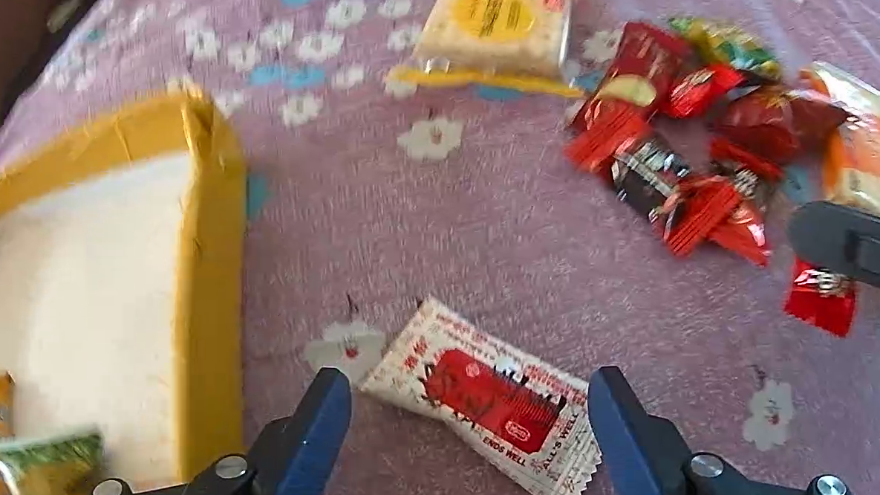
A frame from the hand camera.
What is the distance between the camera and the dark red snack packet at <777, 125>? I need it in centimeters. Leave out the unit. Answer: 15.2
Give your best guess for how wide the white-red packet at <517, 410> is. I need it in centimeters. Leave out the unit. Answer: 3.4
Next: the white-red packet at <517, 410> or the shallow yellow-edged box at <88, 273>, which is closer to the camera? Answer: white-red packet
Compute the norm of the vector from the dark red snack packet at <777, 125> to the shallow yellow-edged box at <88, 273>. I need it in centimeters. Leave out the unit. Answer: 31.1
